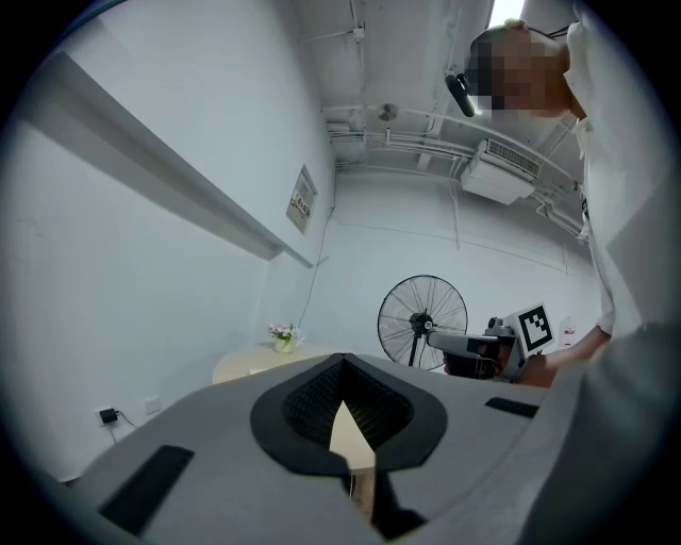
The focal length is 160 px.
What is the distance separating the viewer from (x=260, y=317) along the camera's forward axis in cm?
123.8

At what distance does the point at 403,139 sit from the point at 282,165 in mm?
1669

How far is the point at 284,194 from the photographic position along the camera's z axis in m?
1.103

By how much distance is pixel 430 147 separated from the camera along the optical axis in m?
1.565

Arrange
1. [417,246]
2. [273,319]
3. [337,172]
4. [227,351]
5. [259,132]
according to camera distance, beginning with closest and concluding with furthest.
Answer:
[259,132], [227,351], [273,319], [417,246], [337,172]

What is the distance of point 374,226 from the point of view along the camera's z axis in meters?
2.027

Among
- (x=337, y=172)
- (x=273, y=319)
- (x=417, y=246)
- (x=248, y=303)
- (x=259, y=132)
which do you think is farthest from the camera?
(x=337, y=172)

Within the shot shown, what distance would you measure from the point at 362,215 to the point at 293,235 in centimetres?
111.9

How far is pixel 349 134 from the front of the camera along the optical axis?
1.635 meters

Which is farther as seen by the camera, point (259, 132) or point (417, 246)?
point (417, 246)

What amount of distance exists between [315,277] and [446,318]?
4.903ft

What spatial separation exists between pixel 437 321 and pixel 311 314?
1384 millimetres

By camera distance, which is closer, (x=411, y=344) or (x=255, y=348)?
(x=255, y=348)

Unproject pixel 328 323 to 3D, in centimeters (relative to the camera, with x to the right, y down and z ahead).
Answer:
(-14.5, 60.6, 186.6)

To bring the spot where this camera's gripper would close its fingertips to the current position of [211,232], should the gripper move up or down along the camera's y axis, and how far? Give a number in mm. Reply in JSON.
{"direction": "up", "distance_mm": 275}

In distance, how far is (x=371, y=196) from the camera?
2.120 metres

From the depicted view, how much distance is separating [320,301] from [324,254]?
600mm

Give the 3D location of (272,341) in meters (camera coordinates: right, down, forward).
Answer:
(-0.564, 0.575, 1.223)

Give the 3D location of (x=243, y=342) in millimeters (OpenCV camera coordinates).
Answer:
(-771, 554, 1100)

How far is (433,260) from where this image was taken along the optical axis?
5.950 ft

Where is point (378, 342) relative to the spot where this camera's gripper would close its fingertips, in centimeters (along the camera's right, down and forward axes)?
(42.9, 75.0, 162.3)

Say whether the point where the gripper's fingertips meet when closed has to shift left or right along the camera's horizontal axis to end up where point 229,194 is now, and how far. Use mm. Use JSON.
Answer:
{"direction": "left", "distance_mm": 545}

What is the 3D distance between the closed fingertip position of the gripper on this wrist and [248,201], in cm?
95.6

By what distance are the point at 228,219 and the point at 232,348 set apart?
900mm

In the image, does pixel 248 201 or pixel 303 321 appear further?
pixel 303 321

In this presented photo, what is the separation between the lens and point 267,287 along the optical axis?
127.9 cm

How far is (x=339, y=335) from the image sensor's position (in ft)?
5.955
